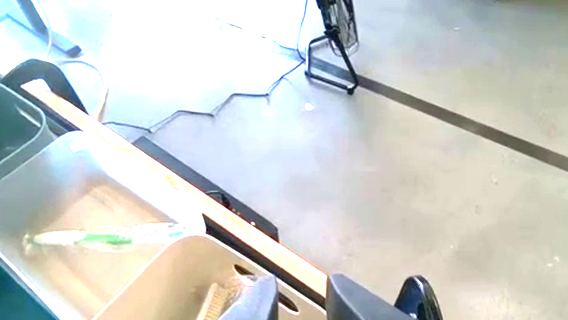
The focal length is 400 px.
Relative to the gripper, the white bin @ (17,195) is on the left.
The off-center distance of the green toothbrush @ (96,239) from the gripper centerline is 16.9 centimetres to the left.
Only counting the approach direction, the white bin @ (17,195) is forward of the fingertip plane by 25.5 centimetres.
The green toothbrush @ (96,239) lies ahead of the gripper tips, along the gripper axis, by 23.5 centimetres.
